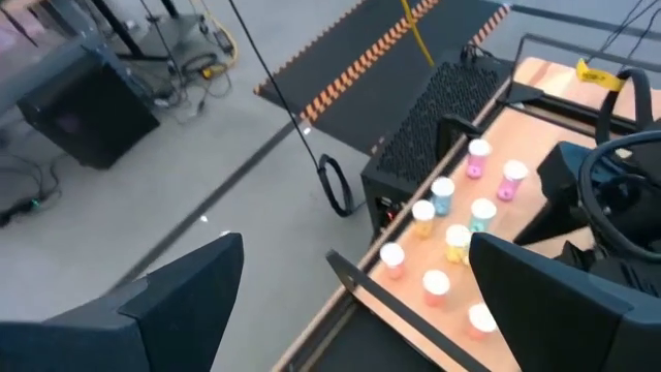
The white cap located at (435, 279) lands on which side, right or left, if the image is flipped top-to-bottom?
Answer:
right
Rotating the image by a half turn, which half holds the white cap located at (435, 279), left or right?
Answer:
left
